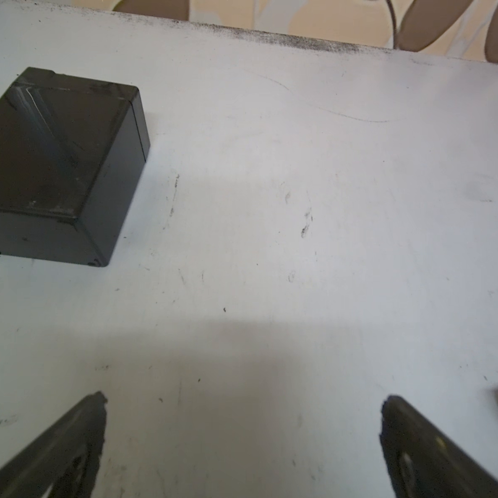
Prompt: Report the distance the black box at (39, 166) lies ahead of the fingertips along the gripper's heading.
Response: 8.3 centimeters

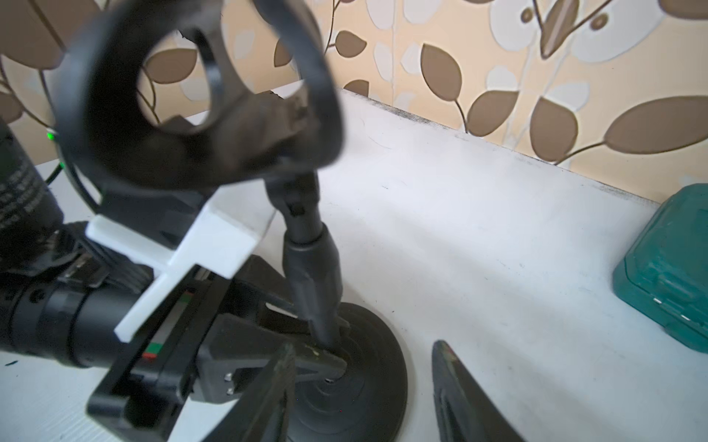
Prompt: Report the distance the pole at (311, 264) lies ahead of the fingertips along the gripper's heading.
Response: 2.3 centimeters

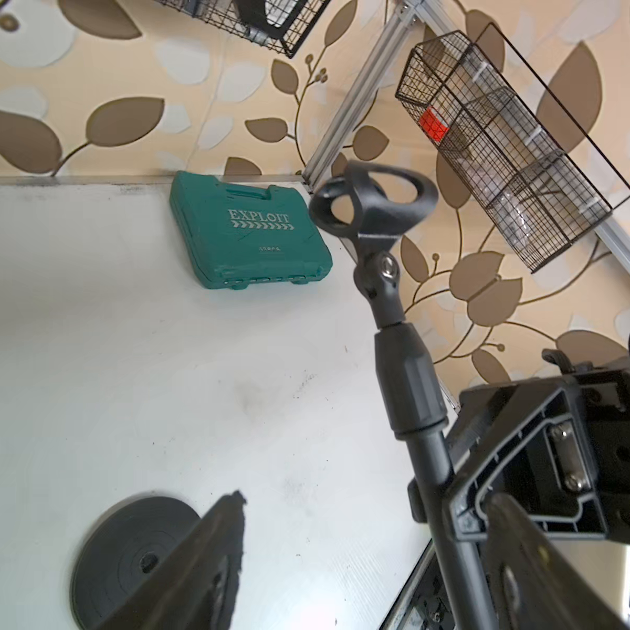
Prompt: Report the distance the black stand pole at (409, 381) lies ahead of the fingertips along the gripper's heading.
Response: 5.8 centimeters

